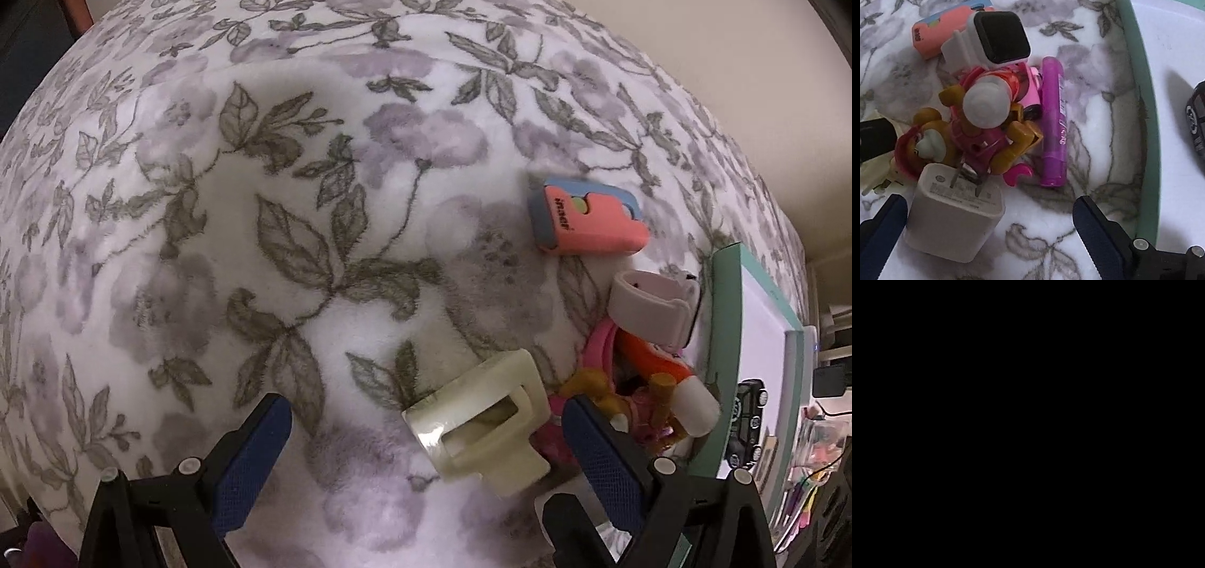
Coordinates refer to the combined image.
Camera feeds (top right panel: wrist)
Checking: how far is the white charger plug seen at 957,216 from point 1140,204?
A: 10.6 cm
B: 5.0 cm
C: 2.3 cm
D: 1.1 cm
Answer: A
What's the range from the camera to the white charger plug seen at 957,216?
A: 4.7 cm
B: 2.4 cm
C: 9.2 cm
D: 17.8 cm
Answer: C
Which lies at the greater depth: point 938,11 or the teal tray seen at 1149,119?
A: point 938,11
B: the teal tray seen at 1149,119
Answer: A
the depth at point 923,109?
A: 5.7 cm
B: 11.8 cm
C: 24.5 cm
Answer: B
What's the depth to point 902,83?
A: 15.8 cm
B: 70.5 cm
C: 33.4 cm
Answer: A
